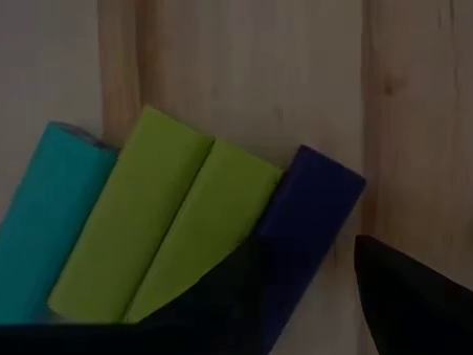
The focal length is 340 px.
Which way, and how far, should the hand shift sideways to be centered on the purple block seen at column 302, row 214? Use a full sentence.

In the left-right direction, the purple block seen at column 302, row 214 is displaced from the claw by 0.3 cm left.

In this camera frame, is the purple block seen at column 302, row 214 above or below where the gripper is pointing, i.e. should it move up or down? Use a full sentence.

To line up on the purple block seen at column 302, row 214, the camera view shows the gripper should go up.

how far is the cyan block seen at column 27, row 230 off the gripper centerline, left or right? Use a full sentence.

Laterally, the cyan block seen at column 27, row 230 lies away from the gripper tips by 9.2 cm left.

